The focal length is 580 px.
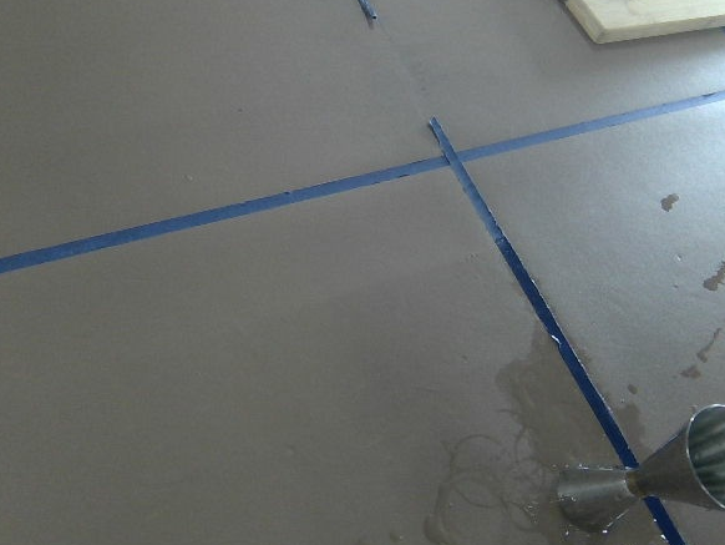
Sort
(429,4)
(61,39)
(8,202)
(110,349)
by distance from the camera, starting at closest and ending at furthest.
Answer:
(110,349)
(8,202)
(61,39)
(429,4)

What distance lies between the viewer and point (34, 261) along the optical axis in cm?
34.4

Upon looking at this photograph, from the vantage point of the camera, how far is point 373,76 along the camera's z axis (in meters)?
0.474

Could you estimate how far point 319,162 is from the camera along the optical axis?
1.385 ft

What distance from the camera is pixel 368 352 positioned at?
1.183 feet

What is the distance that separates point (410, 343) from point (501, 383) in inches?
2.52

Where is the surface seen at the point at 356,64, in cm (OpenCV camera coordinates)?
(-0.4, -17.0, 47.7)

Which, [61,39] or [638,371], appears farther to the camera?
[61,39]

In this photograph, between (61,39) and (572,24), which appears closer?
(61,39)

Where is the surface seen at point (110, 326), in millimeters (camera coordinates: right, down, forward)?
(-145, 31, 336)

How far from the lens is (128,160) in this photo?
0.389m

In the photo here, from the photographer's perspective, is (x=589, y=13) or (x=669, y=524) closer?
(x=669, y=524)

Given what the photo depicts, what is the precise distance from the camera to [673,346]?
0.412 m

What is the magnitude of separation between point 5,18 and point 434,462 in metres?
0.429

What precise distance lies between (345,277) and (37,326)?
182 mm

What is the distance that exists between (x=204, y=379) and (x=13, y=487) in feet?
0.346

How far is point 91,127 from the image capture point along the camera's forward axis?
395 millimetres

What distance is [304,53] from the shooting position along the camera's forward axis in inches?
18.51

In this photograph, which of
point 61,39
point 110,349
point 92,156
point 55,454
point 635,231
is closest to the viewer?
point 55,454

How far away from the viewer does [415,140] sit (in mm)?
452

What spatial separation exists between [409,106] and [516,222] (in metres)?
0.127

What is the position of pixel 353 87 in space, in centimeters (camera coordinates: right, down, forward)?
(-0.7, -14.6, 46.3)

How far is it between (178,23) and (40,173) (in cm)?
16.8
